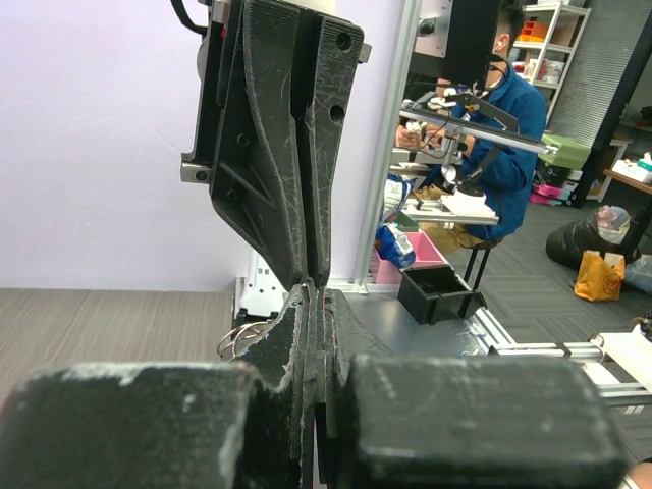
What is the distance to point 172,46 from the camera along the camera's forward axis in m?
0.692

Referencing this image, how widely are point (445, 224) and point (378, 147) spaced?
71.1 centimetres

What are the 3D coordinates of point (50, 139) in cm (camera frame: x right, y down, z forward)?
(-50.7, -19.7, 72.4)

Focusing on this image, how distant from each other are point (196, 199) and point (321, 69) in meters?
0.699

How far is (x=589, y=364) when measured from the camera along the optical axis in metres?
0.812

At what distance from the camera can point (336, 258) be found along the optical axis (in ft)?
3.132

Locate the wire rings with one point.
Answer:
(243, 342)

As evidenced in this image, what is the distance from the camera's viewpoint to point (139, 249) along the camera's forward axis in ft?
2.788

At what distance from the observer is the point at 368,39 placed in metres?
0.743

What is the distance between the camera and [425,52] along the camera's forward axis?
2.908 ft

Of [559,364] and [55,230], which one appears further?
[55,230]

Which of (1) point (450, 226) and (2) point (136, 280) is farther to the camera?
(1) point (450, 226)

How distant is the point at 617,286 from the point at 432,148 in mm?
2419

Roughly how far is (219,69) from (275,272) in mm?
98

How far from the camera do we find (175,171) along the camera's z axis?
79.2 cm

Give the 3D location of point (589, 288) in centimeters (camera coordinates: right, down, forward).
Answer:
(176.9, 28.4, 266.9)

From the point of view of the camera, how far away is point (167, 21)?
0.675 meters

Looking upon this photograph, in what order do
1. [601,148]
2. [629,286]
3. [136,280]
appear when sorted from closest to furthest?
1. [136,280]
2. [629,286]
3. [601,148]
